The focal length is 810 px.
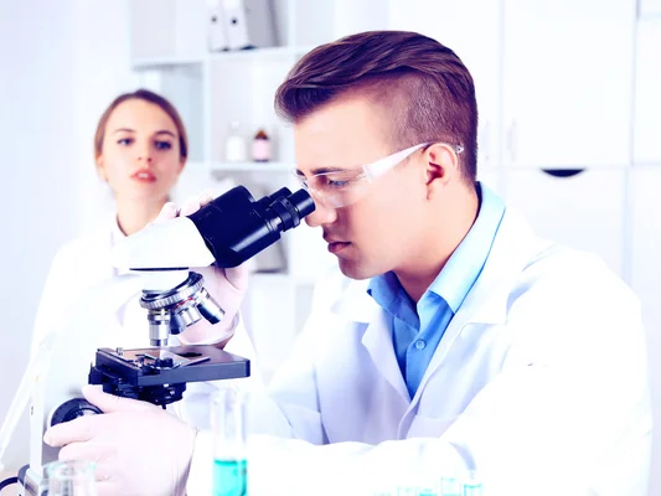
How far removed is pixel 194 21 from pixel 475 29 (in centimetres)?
150

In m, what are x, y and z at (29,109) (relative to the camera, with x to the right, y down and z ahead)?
(-1.32, -0.61, 3.56)

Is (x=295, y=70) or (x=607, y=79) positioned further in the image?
(x=607, y=79)

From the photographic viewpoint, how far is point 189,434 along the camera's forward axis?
1.09m

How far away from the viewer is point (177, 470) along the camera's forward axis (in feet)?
3.58

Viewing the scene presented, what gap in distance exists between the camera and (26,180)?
3552 millimetres

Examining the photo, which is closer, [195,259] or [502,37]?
[195,259]

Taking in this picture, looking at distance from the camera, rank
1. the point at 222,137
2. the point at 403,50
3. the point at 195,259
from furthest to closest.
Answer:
1. the point at 222,137
2. the point at 403,50
3. the point at 195,259

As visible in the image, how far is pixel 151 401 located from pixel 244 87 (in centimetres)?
257

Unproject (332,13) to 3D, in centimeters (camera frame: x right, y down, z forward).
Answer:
(1, -94, 327)

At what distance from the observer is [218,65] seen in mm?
3362

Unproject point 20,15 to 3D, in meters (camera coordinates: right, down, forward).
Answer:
(-1.34, -1.01, 3.52)

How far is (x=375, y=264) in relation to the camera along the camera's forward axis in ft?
4.89

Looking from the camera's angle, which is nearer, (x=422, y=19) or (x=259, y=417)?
(x=259, y=417)

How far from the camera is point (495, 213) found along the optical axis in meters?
1.58

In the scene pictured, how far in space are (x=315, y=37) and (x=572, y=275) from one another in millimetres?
2129

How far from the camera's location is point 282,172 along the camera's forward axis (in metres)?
3.45

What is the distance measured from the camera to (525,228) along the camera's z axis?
158cm

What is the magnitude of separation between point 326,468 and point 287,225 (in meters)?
0.36

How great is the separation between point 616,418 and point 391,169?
0.58 m

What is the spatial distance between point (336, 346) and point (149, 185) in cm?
142

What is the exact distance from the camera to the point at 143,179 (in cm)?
289

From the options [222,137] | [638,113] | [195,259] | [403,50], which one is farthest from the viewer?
[222,137]
